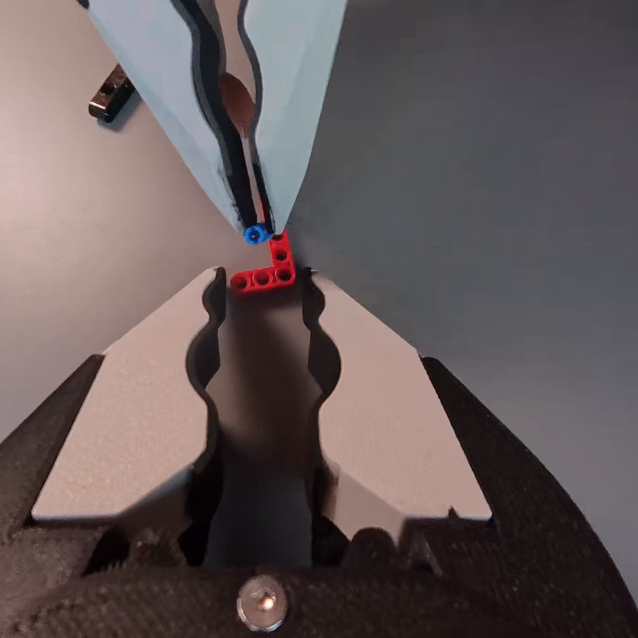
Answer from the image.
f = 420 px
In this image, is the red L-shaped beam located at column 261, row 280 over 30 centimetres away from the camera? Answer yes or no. no
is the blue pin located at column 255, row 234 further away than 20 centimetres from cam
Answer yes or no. no
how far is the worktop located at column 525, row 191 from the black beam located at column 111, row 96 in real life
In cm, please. 17.1
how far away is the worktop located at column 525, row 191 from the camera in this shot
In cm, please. 17.9
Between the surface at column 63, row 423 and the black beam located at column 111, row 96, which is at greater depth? black beam located at column 111, row 96
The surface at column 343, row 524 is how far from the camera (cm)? 7.5
